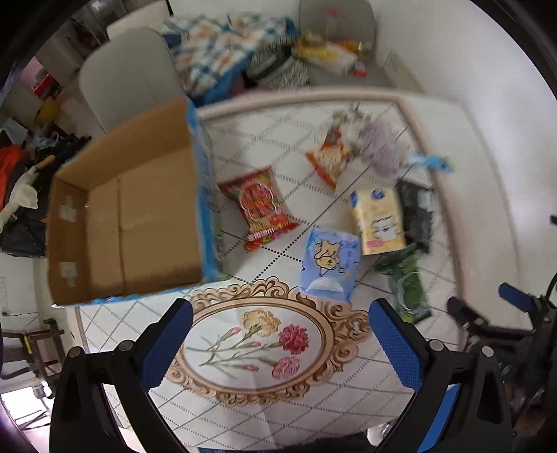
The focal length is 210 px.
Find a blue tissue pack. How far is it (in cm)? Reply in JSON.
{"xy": [331, 255], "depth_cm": 27.6}
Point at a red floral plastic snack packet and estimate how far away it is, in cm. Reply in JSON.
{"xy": [254, 192], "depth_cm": 28.7}
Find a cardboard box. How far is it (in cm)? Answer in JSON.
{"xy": [134, 221], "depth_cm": 30.1}
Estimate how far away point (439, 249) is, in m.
0.296
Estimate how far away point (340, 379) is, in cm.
26.8
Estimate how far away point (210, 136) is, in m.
0.331
